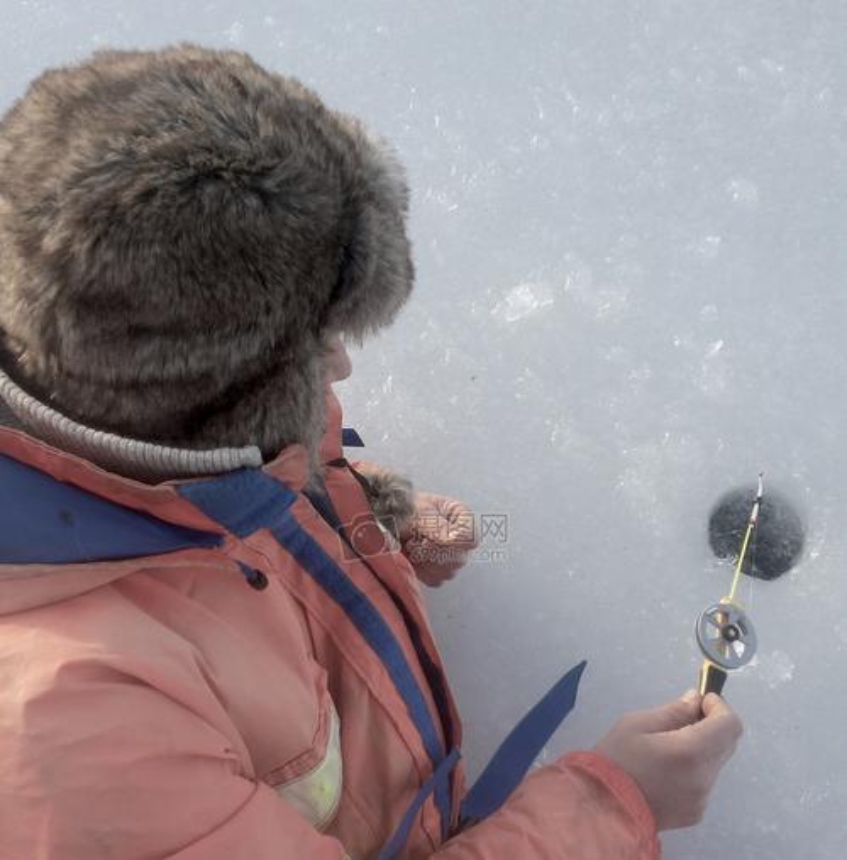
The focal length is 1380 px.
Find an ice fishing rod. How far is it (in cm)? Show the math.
Pixel: (729, 620)
Edges: (712, 691), (761, 473)
Apparent span = √((761 - 712)² + (691 - 473)²) = 223 px
Physical span ≈ 21.8 cm
Distance from the camera = focal length × physical span / apparent span = 1380 × 21.8 / 223 = 134.9 cm
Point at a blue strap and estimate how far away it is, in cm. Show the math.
Pixel: (371, 637)
Edges: (287, 512), (449, 823)
Apparent span = √((449 - 287)² + (823 - 512)²) = 351 px
Physical span ≈ 32.3 cm
Distance from the camera = focal length × physical span / apparent span = 1380 × 32.3 / 351 = 127.0 cm
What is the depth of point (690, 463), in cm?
160.3
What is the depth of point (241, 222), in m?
0.974
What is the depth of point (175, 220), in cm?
96.0
